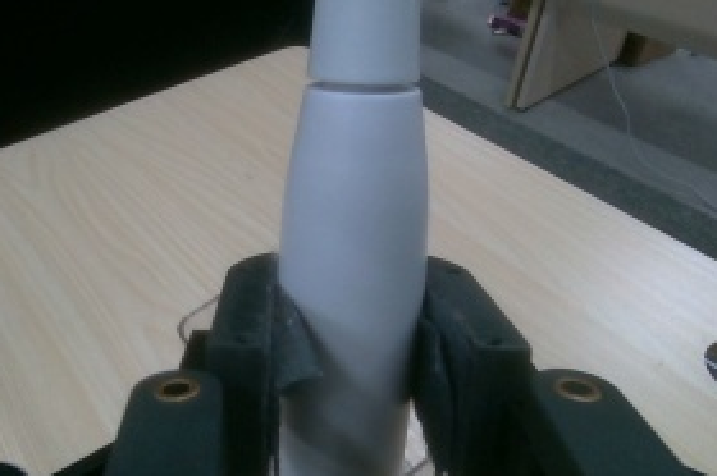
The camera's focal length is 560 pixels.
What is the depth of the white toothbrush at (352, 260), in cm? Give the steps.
True size ≈ 2.3 cm
Edge pixels: (280, 259), (425, 262)
Apparent size = √((425 − 280)² + (262 − 259)²) = 145 px
Depth = focal length × true size / apparent size = 560 × 2.3 / 145 = 8.9 cm
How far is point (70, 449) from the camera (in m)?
0.31
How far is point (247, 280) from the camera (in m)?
0.09
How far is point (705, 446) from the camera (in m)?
0.30
